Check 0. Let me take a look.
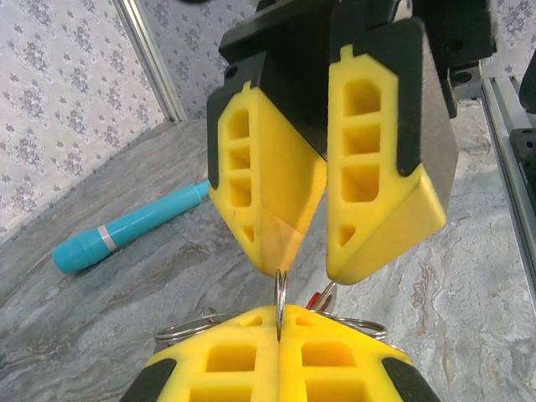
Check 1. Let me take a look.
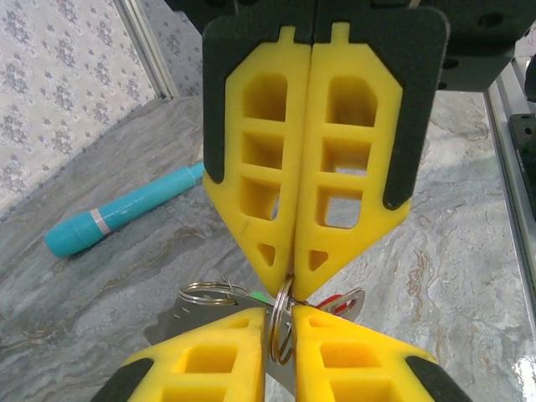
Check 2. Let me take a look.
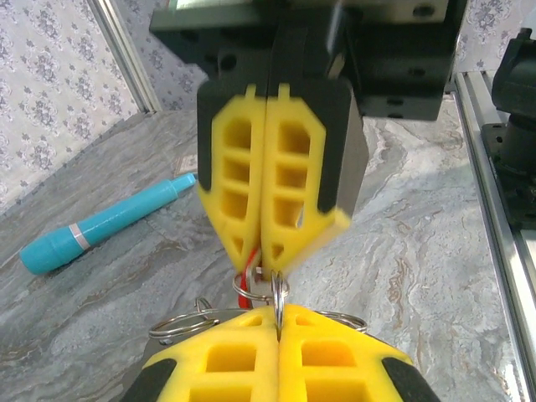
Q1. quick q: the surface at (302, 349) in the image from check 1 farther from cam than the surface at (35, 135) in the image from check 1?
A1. No.

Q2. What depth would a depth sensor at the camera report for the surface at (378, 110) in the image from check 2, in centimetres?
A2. It's roughly 13.7 centimeters from the lens.

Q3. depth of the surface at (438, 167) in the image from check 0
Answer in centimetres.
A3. Estimated at 9.0 centimeters.

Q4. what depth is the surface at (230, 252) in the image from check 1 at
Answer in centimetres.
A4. Around 37.6 centimeters.

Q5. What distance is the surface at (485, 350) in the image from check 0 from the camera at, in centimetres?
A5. Looks like 24.5 centimeters.

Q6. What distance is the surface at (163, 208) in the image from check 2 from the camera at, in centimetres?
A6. The surface at (163, 208) in the image from check 2 sits about 47.4 centimeters away.

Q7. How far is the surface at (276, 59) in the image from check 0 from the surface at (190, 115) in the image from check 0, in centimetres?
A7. Straight line: 84.0 centimeters.

